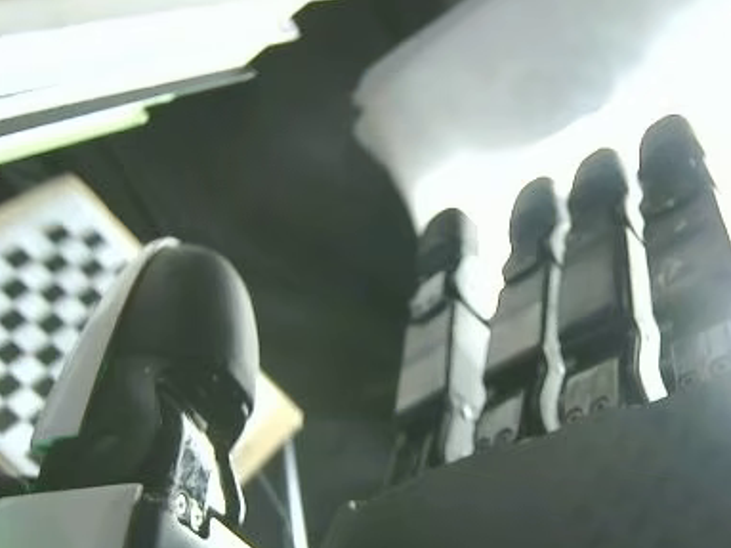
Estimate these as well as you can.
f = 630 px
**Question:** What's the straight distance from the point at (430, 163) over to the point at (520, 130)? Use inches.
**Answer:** 6.1

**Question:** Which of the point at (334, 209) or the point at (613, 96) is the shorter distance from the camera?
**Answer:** point at (613, 96)

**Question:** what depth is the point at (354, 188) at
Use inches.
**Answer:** 43.5

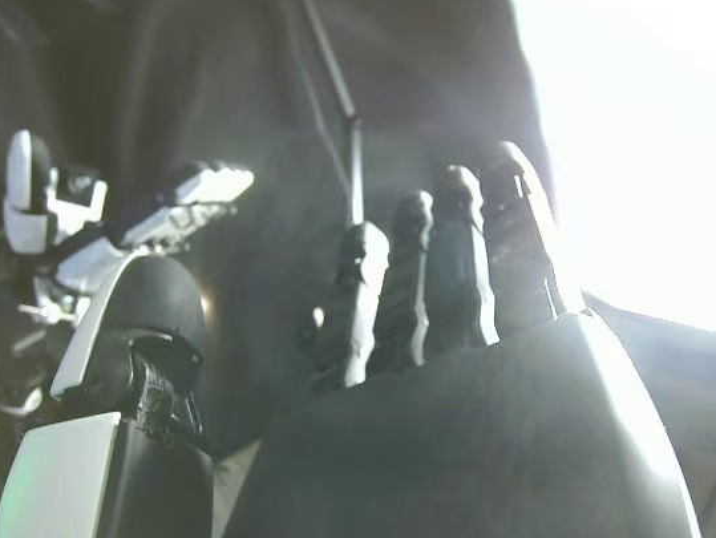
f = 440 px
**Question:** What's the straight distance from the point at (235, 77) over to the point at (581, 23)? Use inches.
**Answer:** 23.4

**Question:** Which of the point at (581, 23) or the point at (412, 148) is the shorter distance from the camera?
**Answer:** point at (581, 23)

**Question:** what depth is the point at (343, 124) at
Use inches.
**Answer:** 34.1

